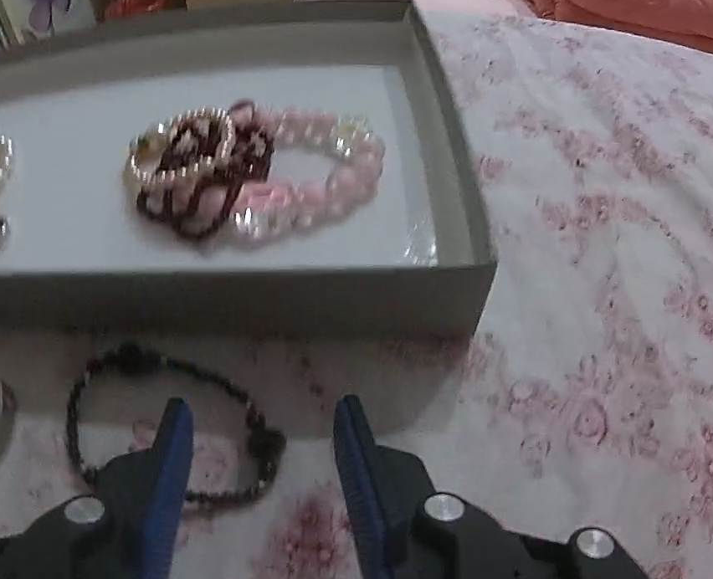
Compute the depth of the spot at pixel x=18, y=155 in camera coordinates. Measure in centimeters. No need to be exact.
23 cm
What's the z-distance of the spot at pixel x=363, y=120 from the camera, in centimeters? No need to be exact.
22 cm
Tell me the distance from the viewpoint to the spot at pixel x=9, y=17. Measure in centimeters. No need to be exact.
118 cm
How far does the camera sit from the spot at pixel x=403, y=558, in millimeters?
74 mm
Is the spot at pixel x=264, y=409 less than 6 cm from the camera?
no
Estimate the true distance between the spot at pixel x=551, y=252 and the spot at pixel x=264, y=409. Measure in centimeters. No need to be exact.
12 cm
